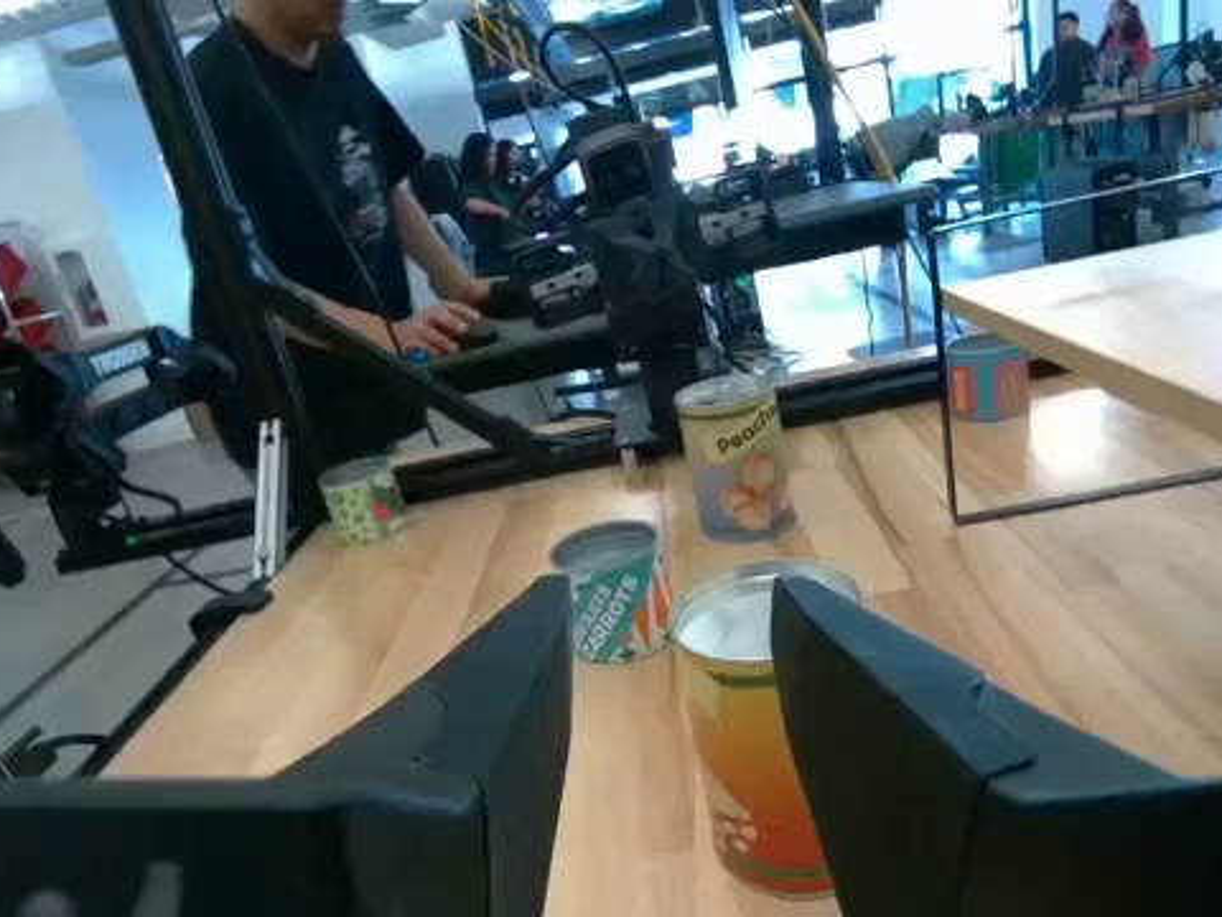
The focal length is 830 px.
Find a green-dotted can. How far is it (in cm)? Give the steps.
Position in the image: (360, 485)
Endpoints: (328, 513), (398, 490)
Size in pixels = sqrt((398 - 328)^2 + (513 - 490)^2) = 74 px
Actual size: about 6.2 cm
Depth = focal length * actual size / size in pixels = 830 * 6.2 / 74 = 69.5 cm
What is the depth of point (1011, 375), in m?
0.652
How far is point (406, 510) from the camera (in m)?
0.742
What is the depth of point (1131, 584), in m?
0.416
